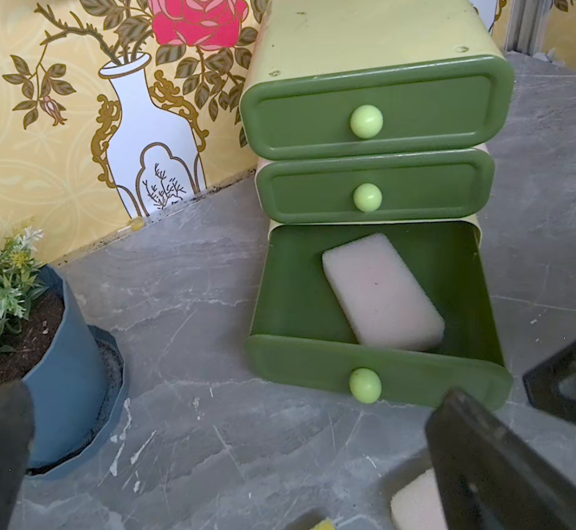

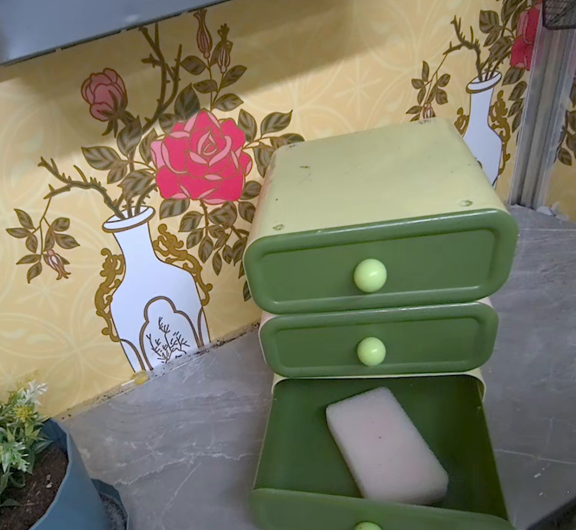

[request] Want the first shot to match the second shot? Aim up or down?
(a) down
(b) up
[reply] (b)
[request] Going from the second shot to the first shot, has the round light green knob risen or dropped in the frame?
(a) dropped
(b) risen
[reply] (b)
